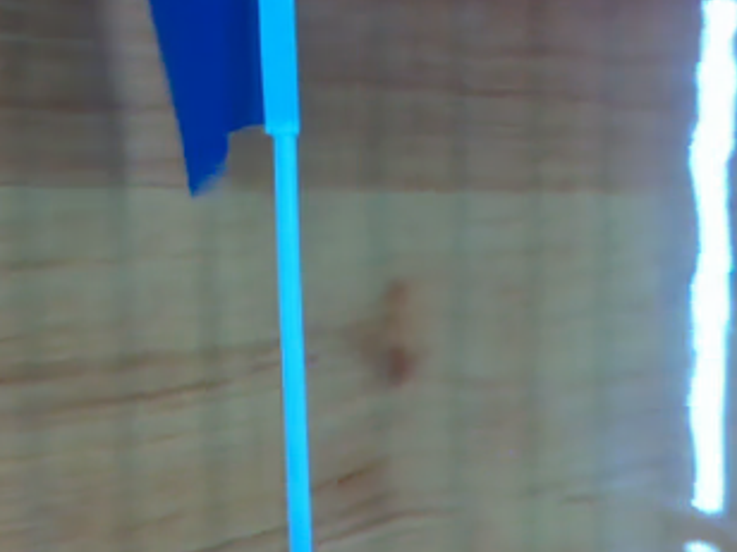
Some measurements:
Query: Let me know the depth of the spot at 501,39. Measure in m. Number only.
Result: 0.511
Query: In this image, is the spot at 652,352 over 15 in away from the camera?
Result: yep
